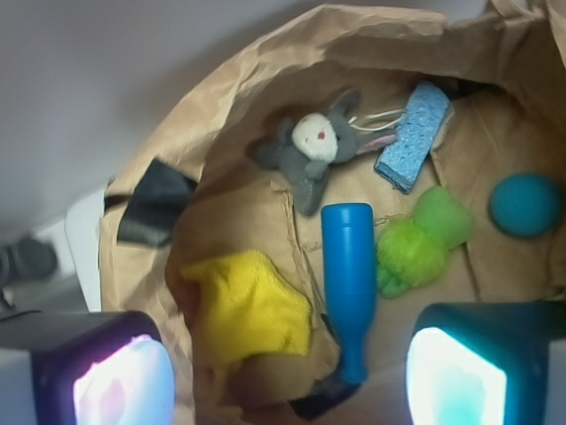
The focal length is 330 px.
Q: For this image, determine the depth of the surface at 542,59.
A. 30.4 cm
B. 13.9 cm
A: B
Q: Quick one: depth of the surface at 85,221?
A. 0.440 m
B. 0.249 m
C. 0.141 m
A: B
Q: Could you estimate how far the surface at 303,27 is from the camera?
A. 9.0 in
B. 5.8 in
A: B
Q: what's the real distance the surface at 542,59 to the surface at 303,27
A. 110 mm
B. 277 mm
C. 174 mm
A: A
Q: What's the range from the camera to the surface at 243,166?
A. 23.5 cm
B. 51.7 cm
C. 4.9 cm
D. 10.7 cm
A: A
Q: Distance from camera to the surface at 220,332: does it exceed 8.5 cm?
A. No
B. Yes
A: B
